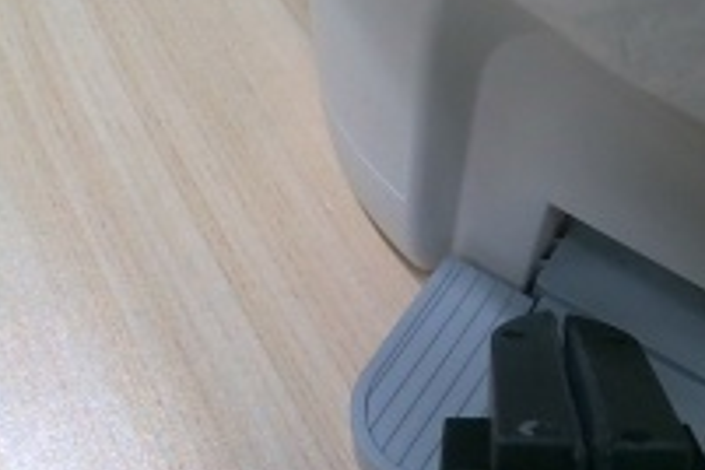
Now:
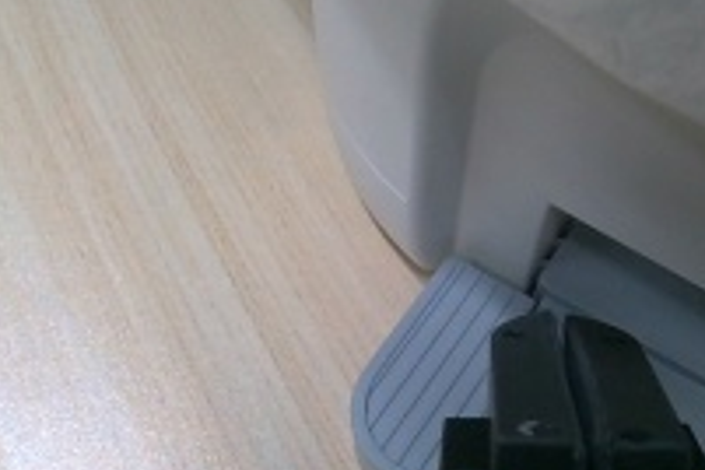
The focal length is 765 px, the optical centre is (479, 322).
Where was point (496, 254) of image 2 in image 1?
[494, 253]
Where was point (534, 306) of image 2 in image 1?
[533, 306]
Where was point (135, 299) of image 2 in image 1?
[130, 301]
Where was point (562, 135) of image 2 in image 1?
[563, 135]
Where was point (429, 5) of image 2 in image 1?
[431, 5]
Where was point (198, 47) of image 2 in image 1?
[192, 46]
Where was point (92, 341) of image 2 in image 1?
[88, 343]
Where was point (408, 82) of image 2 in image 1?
[408, 82]
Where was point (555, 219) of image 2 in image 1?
[554, 218]
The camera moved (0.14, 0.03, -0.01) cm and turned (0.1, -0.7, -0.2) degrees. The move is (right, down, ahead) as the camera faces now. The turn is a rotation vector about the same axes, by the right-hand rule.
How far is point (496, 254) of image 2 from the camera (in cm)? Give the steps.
Same point in image 1: (494, 253)
Lens distortion: small
With the camera's turn undone = (494, 253) rotated by (-0.1, 0.7, 0.2) degrees = (504, 254)
Disparity in x = 504 − 496 = 8 px, too small to triangulate
Depth by eye ≈ 10.3 cm
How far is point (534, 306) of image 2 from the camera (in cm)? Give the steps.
Same point in image 1: (533, 306)
Lens distortion: small
With the camera's turn undone = (533, 306) rotated by (-0.1, 0.7, 0.2) degrees = (542, 308)
Disparity in x = 542 − 534 = 8 px, too small to triangulate
Depth by eye ≈ 10.3 cm
